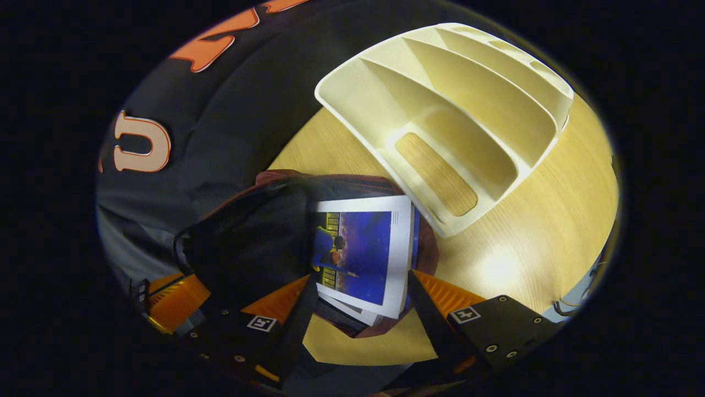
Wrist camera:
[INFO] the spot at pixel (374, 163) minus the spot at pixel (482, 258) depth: 12 centimeters
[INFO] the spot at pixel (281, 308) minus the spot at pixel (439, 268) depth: -13 centimeters
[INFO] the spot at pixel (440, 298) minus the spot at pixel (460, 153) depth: -11 centimeters
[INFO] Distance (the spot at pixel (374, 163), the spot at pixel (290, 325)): 28 centimeters
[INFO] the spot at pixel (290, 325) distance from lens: 7 centimeters
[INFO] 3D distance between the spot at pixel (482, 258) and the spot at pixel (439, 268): 7 centimeters
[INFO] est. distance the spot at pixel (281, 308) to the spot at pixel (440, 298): 10 centimeters
